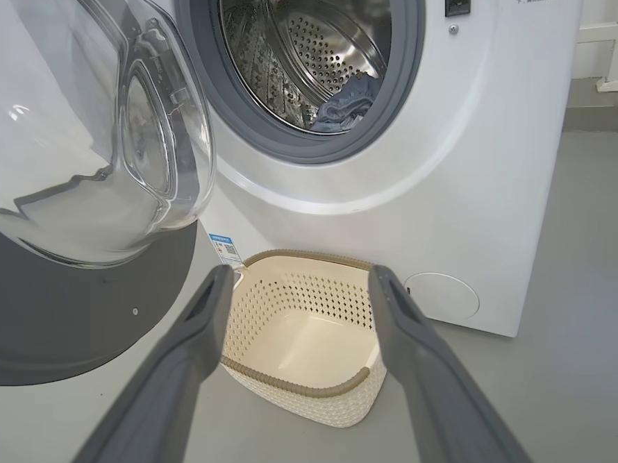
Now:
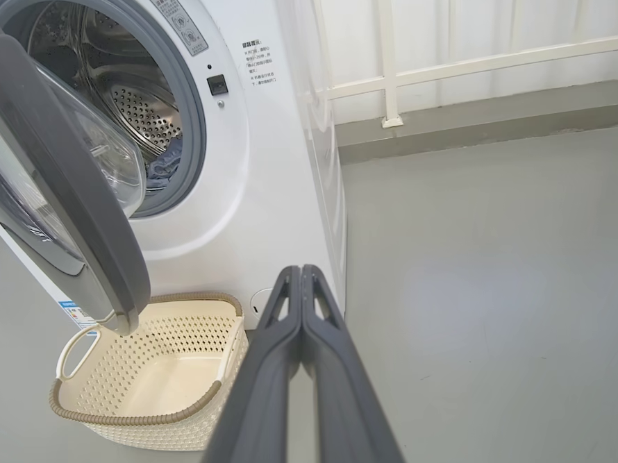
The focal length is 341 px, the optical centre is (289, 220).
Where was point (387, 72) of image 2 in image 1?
out of view
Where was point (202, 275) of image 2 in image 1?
[360, 240]
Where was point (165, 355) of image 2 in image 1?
[297, 310]
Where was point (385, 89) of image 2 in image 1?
[616, 40]
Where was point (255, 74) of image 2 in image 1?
out of view
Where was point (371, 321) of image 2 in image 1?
[556, 342]
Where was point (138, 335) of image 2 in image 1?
[276, 284]
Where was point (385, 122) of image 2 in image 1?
[602, 84]
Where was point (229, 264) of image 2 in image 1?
[397, 235]
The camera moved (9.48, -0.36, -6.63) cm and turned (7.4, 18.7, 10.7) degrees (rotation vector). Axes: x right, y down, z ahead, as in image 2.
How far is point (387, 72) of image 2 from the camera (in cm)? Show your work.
Match in image 1: out of view, so can't triangulate
Estimated depth ≈ 111.0 cm
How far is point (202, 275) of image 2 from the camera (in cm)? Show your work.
Match in image 1: (360, 240)
Lens distortion: small
Without the rotation = (360, 240) rotated by (-7.4, -18.7, -10.7) degrees = (255, 281)
Disparity in x = 255 − 202 = 53 px
Pixels from centre = 255 − 289 = -34 px
Depth = (focal length × move right − pixels from centre × move ahead) ÷ disparity = (341 × 9.48 − (-34) × (-6.63)) ÷ 53 = (3232.68 − 225.42) ÷ 53 = 3007.26 ÷ 53 = 56.7 cm
